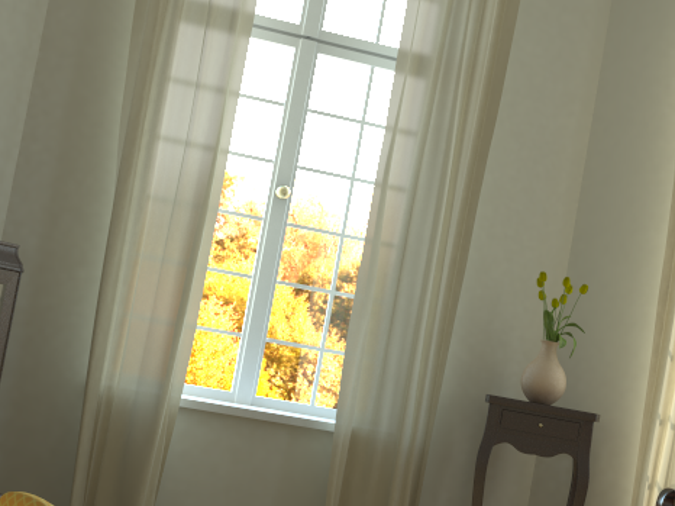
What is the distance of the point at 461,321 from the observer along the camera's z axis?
623 cm

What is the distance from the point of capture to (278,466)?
600cm

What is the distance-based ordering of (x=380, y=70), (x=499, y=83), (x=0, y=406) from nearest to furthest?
(x=0, y=406) → (x=499, y=83) → (x=380, y=70)

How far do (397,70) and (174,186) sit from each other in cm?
118

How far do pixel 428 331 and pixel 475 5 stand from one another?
157 cm

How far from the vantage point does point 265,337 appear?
631cm

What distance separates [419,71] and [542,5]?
0.81 meters

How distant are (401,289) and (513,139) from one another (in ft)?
3.22

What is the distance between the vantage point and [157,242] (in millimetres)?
5749

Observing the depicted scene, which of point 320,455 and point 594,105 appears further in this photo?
point 594,105

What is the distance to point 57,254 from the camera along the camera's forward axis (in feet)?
19.1

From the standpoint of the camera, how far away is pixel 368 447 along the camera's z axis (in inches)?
235

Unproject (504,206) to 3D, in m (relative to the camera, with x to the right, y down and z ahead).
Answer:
(0.82, -0.23, 6.31)

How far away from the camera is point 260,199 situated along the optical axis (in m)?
6.35

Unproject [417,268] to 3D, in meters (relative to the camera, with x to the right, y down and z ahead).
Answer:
(0.38, 0.07, 5.99)

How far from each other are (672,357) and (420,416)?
118cm

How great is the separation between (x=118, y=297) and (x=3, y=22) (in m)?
1.30

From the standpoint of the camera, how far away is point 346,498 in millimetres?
5974

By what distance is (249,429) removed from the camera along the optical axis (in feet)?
19.6

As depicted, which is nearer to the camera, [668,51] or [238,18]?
[238,18]

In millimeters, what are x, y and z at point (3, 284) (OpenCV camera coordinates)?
(-1309, 125, 5066)

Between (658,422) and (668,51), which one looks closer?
(658,422)

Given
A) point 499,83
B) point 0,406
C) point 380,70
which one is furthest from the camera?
point 380,70
